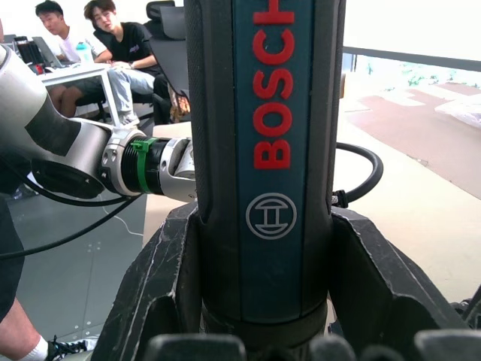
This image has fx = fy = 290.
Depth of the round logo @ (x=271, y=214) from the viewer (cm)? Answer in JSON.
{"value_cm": 6.5}
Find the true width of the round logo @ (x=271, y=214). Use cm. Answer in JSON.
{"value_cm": 1.1}
